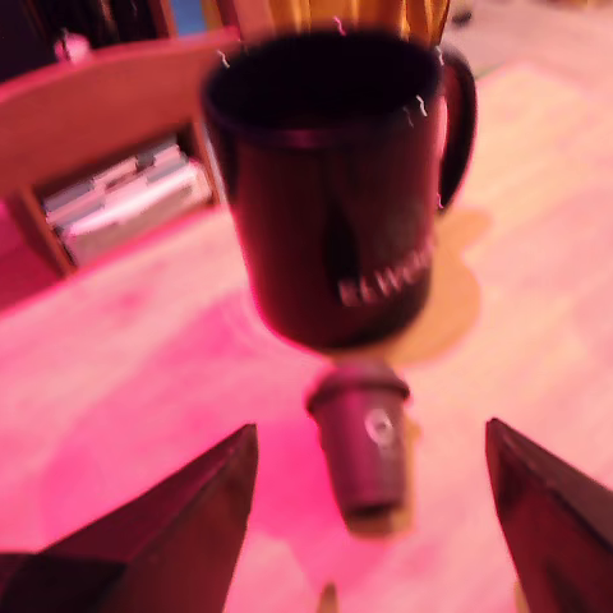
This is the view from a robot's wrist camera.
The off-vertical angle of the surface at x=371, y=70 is 13 deg.
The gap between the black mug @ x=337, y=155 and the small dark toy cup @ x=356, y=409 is 3.7 cm.
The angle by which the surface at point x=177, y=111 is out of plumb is 9 deg.
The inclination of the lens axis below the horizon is 46 deg.
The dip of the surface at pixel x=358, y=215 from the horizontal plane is 90 deg.
